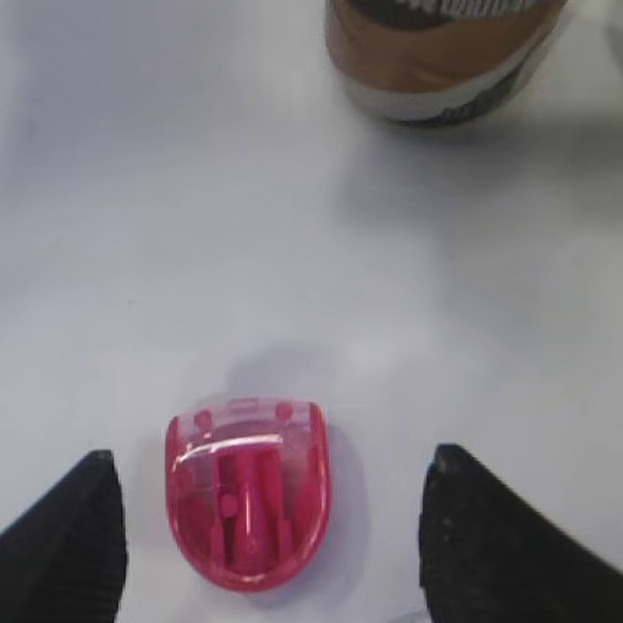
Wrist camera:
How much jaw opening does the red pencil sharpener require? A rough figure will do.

4 cm.

